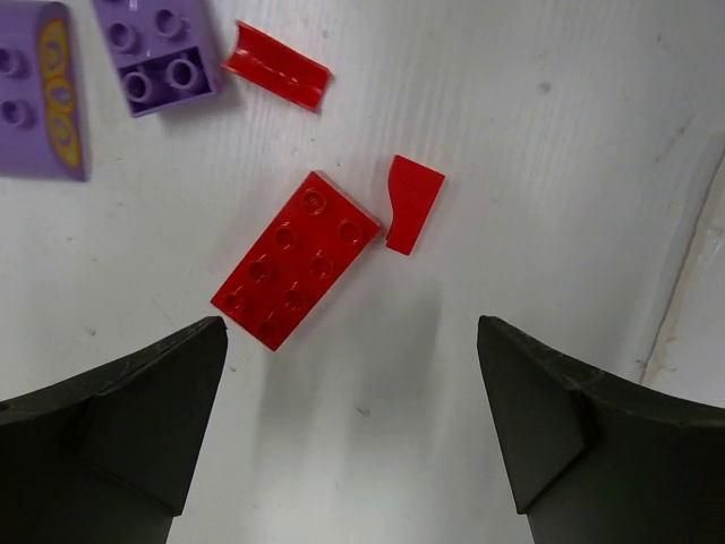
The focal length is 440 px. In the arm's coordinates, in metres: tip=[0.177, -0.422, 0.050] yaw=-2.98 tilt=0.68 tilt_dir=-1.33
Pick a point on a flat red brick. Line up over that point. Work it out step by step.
Flat red brick: pixel (297, 258)
Going straight down, the gripper lands at: (357, 299)
Offset right in the image ≈ -0.019 m
Offset up in the image ≈ 0.020 m
Image right, in the arm's axes = (cos(yaw), sin(yaw)) = (cos(-2.98), sin(-2.98)) = (-0.987, -0.161)
Image up, in the arm's axes = (-sin(yaw), cos(yaw)) = (0.161, -0.987)
Move = offset right × image right + offset up × image up = -0.019 × (-0.987, -0.161) + 0.020 × (0.161, -0.987) = (0.022, -0.017) m
Target = tip + move = (0.177, -0.422) + (0.022, -0.017) = (0.199, -0.439) m
Distance to move = √(0.022² + (-0.017)²) = 0.028 m
Lined up before the move (within 0.02 m)? 0.028 ≥ 0.02, so no
